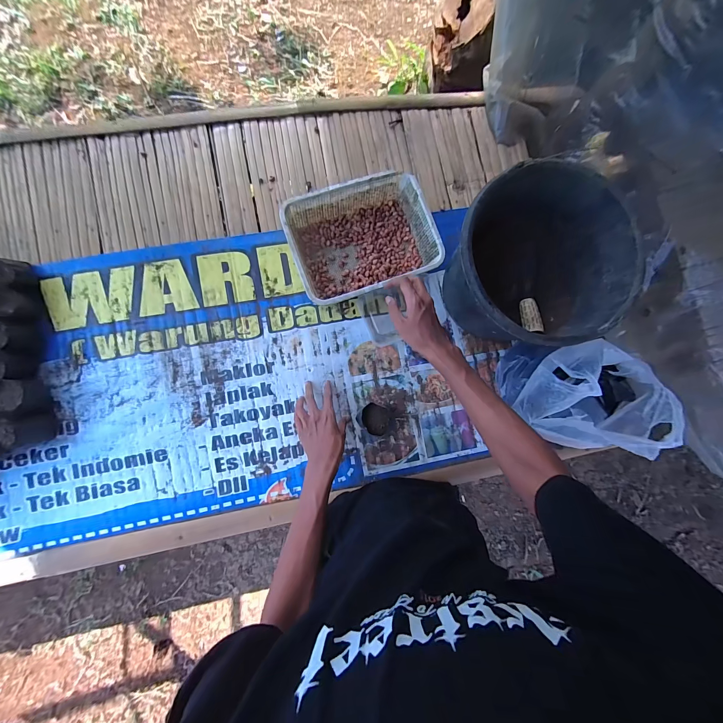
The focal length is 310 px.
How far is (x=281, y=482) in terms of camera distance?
0.625 meters

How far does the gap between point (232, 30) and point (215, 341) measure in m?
1.892

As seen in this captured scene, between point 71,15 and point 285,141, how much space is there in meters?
1.806

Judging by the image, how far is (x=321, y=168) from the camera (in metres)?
0.680

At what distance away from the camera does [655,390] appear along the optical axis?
546 millimetres

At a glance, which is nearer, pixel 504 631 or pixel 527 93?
pixel 504 631

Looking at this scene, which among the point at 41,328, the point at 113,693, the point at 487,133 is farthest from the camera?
the point at 113,693

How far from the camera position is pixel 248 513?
2.012 ft

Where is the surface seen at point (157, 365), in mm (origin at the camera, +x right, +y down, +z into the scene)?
(-411, 8, 619)

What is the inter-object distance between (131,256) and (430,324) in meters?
0.621

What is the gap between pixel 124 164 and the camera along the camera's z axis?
643 mm

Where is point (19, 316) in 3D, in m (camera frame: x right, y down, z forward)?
(-0.629, -0.083, 0.565)

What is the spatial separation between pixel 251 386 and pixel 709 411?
1147mm

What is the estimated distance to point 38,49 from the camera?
1.426m

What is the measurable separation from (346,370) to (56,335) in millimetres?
583

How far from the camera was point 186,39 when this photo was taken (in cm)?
151.6

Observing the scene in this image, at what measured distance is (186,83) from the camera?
4.894ft

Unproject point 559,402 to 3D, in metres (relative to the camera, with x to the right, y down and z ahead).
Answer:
(0.322, 0.067, 0.500)

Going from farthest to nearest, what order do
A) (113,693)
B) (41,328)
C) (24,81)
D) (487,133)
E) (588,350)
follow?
1. (24,81)
2. (113,693)
3. (487,133)
4. (41,328)
5. (588,350)

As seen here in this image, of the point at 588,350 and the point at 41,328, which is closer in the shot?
the point at 588,350

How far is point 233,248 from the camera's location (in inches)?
25.67

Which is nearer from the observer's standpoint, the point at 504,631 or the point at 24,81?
the point at 504,631

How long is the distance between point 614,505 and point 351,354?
60.79 inches
